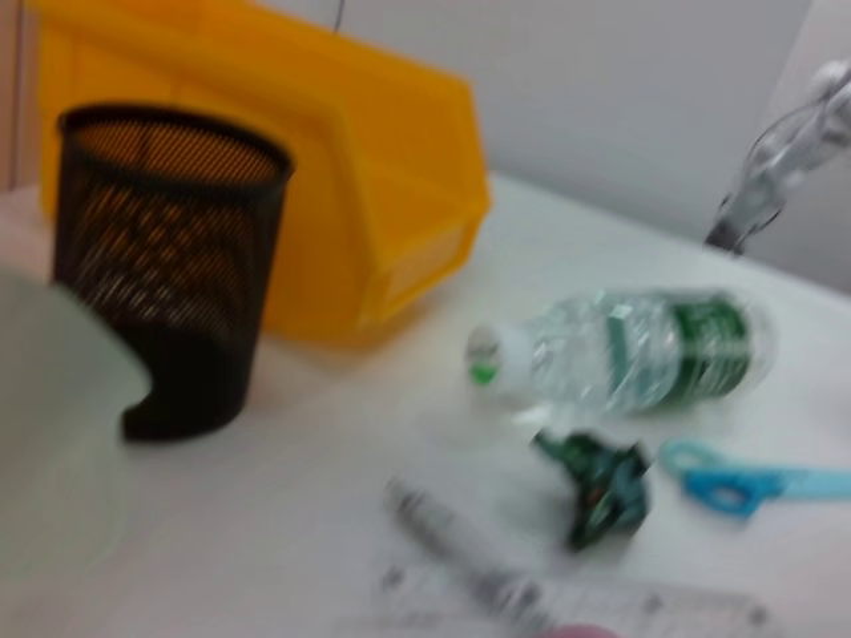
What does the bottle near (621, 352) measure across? 60 mm
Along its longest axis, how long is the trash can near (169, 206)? 129 mm
